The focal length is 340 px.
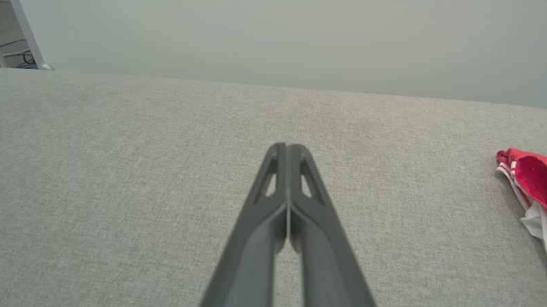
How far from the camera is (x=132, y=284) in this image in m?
0.235

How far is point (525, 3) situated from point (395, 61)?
0.223 m

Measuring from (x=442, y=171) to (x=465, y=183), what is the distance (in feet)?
0.072

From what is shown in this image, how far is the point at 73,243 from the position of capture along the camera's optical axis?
0.258 m

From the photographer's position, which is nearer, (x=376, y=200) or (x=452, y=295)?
(x=452, y=295)

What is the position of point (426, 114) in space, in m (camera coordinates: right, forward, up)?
(0.188, 0.412, 0.048)

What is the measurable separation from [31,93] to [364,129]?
436mm

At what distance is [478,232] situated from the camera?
0.266 metres

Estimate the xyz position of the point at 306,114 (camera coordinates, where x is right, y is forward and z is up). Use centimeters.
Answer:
(3.9, 40.3, 4.7)

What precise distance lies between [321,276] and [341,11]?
601 mm

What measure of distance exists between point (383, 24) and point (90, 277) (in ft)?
1.883

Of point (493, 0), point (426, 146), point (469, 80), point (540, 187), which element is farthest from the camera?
point (469, 80)

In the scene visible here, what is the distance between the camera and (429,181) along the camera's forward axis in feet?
1.012

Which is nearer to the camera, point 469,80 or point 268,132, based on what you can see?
point 268,132

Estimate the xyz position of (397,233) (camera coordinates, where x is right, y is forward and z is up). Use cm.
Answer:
(9.4, 26.3, -6.1)

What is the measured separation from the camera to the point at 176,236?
261mm

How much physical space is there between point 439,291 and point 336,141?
0.169m

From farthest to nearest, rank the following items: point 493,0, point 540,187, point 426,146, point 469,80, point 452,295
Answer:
point 469,80 > point 493,0 > point 426,146 > point 540,187 > point 452,295

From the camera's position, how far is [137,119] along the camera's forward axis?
38.4 centimetres

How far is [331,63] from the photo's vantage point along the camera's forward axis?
2.147 feet

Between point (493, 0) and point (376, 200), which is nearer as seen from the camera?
point (376, 200)

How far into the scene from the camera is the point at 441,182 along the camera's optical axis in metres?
0.307

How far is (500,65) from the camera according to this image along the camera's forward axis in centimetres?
59.6
